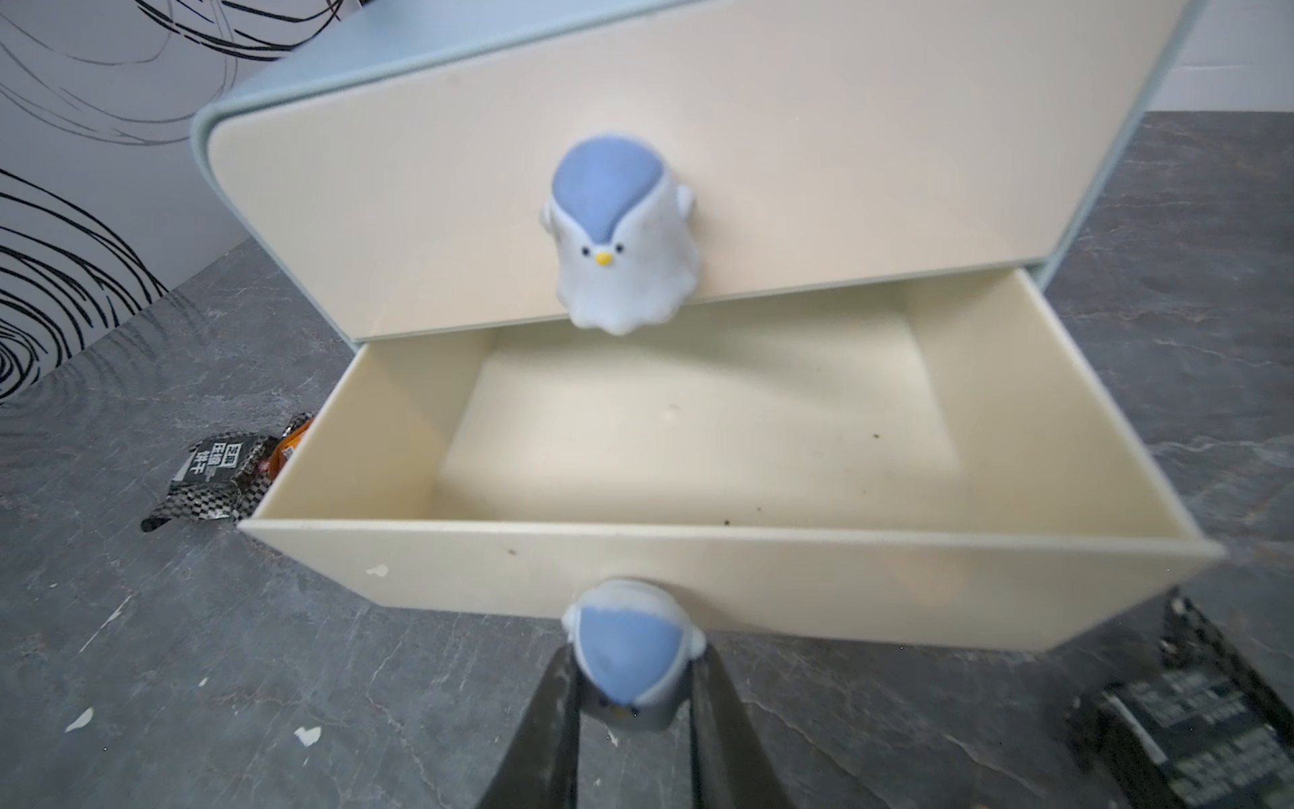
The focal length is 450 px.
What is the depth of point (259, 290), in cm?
41.1
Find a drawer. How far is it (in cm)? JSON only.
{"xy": [869, 462], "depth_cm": 13.0}
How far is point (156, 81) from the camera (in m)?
0.456
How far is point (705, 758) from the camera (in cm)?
6.8
